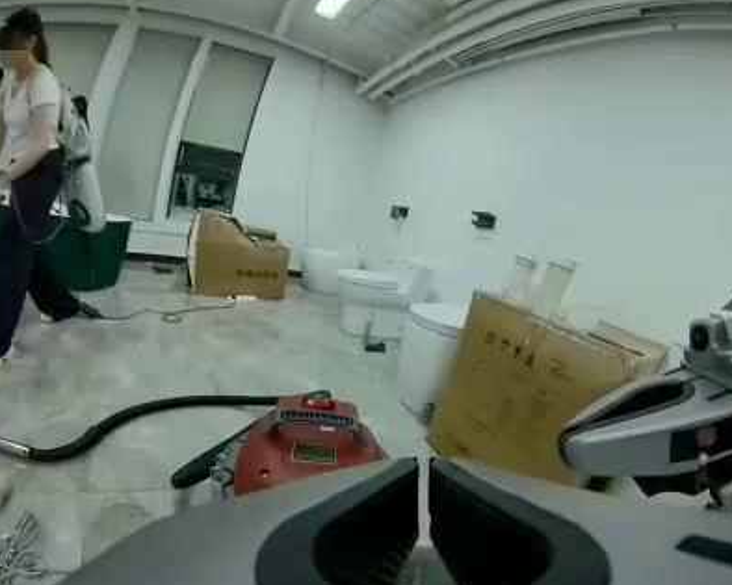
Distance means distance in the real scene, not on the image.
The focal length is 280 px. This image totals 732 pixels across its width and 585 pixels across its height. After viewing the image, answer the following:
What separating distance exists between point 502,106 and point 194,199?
11.057 feet

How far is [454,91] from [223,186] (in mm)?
2759

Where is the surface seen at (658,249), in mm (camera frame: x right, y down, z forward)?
(1379, -255, 902)

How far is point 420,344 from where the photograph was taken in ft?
3.77

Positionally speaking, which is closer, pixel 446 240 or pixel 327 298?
pixel 446 240

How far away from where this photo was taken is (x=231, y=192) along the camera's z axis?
3.31 meters

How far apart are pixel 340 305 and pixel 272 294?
67.8 cm

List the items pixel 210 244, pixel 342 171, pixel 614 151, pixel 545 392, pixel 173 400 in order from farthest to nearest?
pixel 342 171, pixel 210 244, pixel 614 151, pixel 173 400, pixel 545 392

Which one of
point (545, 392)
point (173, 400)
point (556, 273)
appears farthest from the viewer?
point (173, 400)

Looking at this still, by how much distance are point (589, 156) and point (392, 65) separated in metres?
2.40

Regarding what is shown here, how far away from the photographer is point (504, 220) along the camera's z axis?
178.4 cm

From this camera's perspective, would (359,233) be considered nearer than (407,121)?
No

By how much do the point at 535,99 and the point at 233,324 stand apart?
8.662ft

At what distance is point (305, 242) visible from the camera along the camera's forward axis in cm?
364.3

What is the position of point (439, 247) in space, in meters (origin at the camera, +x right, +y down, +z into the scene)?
(0.623, -0.396, 2.357)

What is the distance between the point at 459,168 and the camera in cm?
222.9

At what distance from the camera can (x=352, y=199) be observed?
3.74 m

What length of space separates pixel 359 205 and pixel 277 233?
112.9cm

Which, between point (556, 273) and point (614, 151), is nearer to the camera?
point (556, 273)

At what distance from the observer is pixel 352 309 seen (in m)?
2.10

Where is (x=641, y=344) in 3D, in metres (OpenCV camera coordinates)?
(0.976, 0.167, 0.691)

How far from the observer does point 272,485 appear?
0.29 m

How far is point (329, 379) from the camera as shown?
1.40 metres
